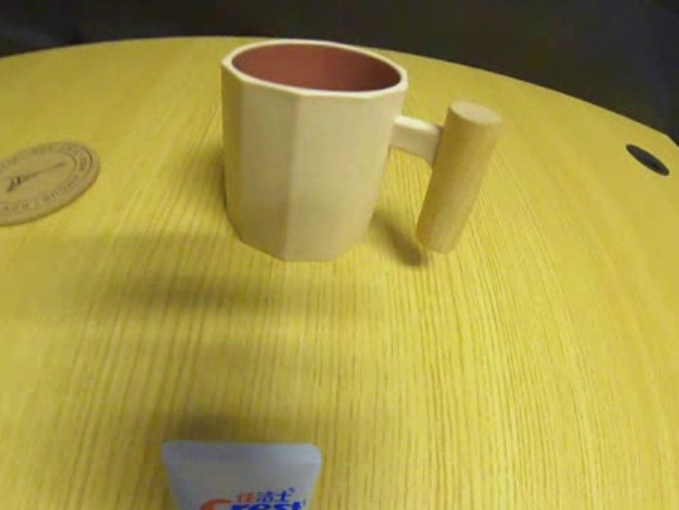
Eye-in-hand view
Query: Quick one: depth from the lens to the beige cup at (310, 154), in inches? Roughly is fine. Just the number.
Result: 7
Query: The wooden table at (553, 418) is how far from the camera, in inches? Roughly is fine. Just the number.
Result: 7
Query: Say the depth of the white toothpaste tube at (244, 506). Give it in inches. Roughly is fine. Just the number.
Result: 5
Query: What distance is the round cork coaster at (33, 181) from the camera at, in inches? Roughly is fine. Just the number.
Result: 10
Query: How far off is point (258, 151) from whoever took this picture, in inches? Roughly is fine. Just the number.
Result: 7
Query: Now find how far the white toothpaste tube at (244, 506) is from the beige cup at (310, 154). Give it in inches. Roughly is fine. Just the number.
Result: 6
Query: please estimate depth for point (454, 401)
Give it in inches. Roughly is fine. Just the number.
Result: 7
